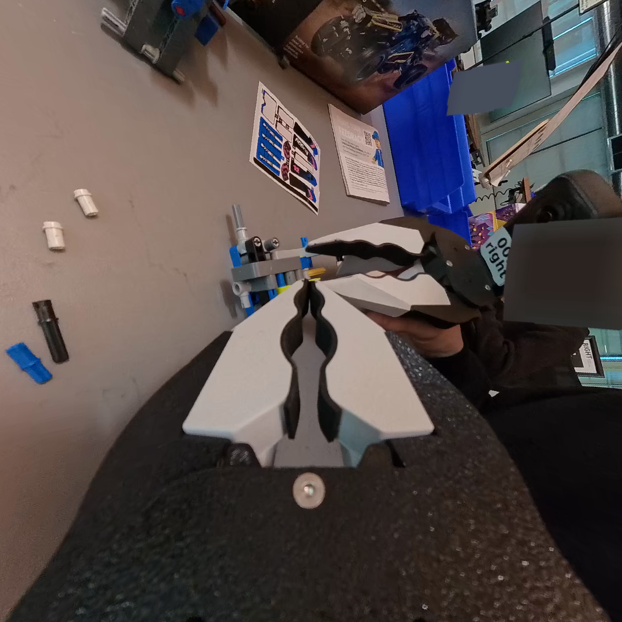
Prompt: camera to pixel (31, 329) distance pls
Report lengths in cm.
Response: About 9.7 cm.

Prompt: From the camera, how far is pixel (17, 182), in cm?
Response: About 9.9 cm.

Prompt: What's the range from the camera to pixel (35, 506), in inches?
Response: About 3.6 in.

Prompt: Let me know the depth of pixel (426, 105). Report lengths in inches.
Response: About 16.4 in.

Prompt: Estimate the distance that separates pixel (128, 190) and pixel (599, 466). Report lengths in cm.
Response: About 37.9 cm.

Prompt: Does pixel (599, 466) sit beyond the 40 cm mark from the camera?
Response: No.

